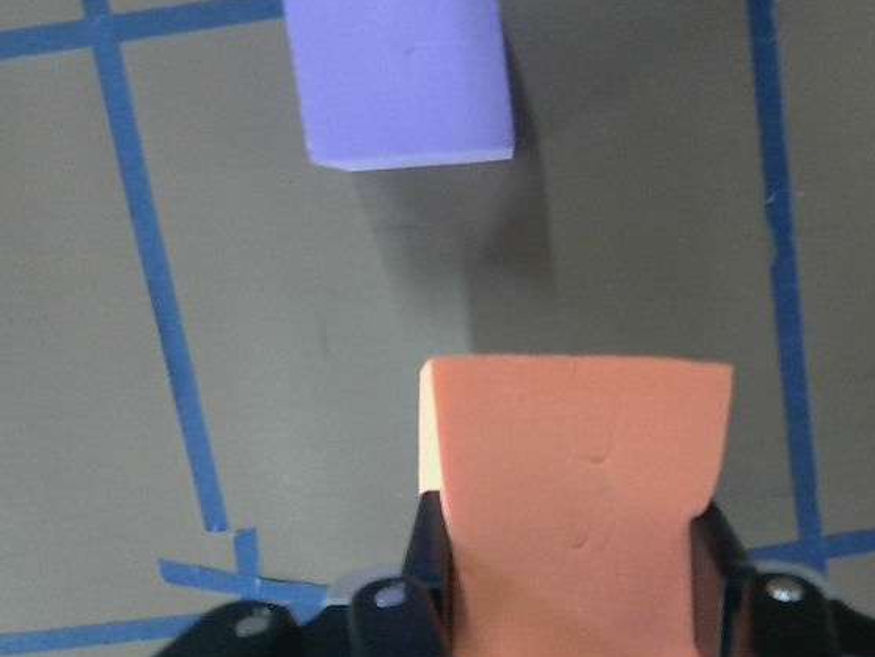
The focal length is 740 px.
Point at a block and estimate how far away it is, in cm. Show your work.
Pixel: (399, 57)
Opposite edges: (295, 73), (504, 58)
Size in the image = √((504 − 295)² + (73 − 58)²) = 210 px
Physical size ≈ 6.1 cm
Distance from the camera = focal length × physical size ÷ size in the image = 740 × 6.1 ÷ 210 = 21.5 cm
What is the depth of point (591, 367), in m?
0.14
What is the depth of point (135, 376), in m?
0.29
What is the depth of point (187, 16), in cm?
26.8
